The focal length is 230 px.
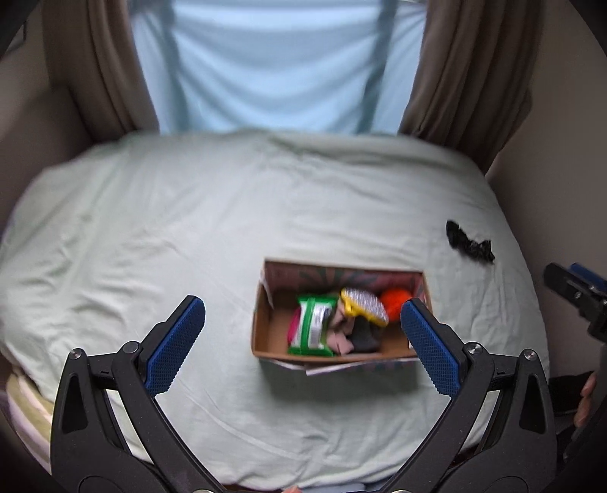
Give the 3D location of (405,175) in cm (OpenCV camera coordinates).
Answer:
(33.2, -19.1, 68.9)

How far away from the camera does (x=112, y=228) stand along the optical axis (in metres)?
0.502

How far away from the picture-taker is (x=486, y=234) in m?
0.575

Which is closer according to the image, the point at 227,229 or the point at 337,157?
the point at 227,229

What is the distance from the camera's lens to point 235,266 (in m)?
0.479

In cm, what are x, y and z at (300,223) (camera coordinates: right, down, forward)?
(-0.6, -2.6, 55.9)

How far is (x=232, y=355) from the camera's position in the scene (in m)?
0.370

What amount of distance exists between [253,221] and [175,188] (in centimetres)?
28.4

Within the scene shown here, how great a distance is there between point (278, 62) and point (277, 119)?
271mm

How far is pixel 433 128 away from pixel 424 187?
0.296m

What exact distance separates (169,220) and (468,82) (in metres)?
1.139

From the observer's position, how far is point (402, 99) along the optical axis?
2.796ft

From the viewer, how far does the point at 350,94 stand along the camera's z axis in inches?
33.59

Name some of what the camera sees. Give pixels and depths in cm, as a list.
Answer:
- cardboard box (265,343): 36.8 cm
- light blue cloth (277,65): 74.3 cm
- bed sheet (152,234): 50.5 cm
- green wipes pack (313,330): 33.6 cm
- orange pom-pom (394,301): 39.9 cm

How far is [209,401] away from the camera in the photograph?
0.310 meters

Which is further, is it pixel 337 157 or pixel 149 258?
pixel 337 157

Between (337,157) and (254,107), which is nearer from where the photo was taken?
(337,157)

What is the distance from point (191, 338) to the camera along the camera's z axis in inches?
3.55
